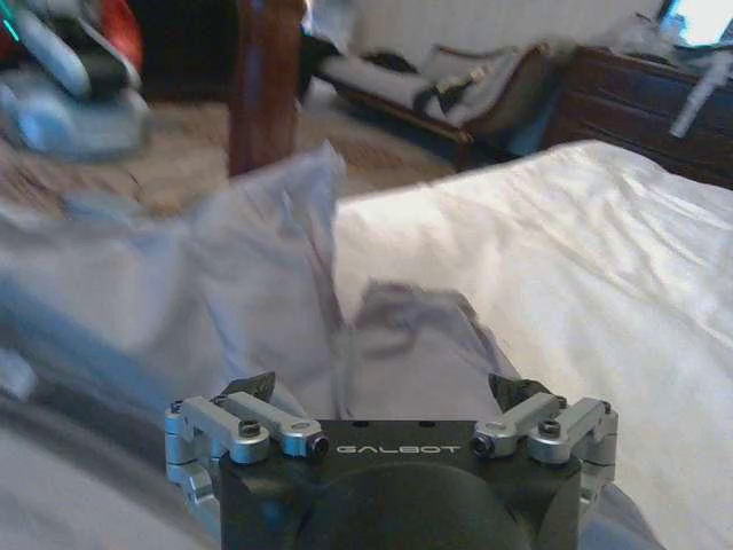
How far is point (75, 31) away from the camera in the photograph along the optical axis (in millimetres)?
1911

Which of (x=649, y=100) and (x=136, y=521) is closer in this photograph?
(x=136, y=521)

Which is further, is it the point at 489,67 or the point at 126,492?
the point at 489,67

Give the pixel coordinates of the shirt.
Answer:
(275, 265)

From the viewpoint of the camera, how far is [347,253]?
463 mm

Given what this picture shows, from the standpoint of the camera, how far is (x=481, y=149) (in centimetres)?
319.9

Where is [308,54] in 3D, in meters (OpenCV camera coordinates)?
(-0.384, -1.633, 3.265)

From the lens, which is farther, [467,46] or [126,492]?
[467,46]

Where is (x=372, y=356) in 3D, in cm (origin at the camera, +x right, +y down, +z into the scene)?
(0.8, 5.7, 32.3)

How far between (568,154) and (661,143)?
1.710 meters

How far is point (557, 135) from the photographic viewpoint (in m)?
2.739

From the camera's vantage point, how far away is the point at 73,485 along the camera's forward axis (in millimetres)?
214

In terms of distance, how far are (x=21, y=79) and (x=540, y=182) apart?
2.132 m

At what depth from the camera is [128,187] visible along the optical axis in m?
1.819

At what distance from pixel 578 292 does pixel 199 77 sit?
320.1cm

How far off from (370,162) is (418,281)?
2.419 meters

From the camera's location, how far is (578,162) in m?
1.085

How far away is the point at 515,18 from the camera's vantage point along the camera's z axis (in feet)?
10.260
